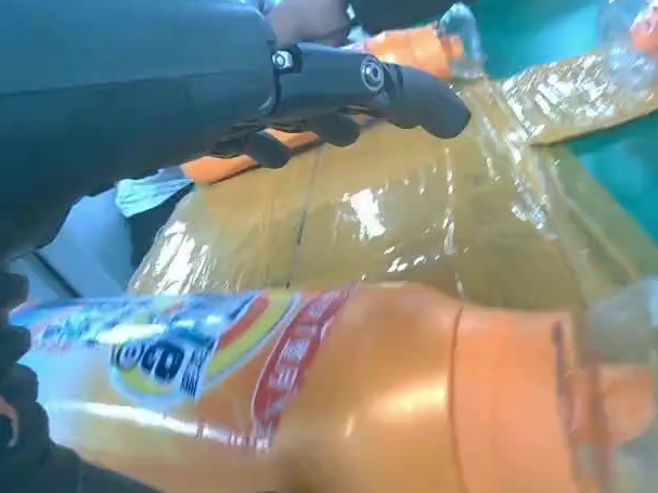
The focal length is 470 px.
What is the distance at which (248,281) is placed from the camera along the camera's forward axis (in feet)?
1.02

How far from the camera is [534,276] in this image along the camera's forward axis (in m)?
0.21

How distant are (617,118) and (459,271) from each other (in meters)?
0.16

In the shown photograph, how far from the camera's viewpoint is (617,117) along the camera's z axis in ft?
0.94

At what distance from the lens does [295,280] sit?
29.1cm

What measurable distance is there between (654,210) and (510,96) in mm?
173

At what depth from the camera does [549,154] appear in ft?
0.94

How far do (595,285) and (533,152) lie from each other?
12.6 cm

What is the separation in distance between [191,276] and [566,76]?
323 mm

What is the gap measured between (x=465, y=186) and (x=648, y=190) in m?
0.10

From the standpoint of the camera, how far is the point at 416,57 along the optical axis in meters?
0.38

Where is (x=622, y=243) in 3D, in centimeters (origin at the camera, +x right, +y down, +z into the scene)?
(13.9, -0.2, 21.1)

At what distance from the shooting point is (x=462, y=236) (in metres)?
0.25

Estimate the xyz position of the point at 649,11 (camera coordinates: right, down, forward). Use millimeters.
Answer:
(191, -140, 263)

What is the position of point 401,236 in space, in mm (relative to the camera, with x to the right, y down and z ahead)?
(44, -6, 277)

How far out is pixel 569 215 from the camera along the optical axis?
237 millimetres

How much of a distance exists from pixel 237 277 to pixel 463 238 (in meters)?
0.15

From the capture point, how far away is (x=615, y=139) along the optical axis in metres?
0.28
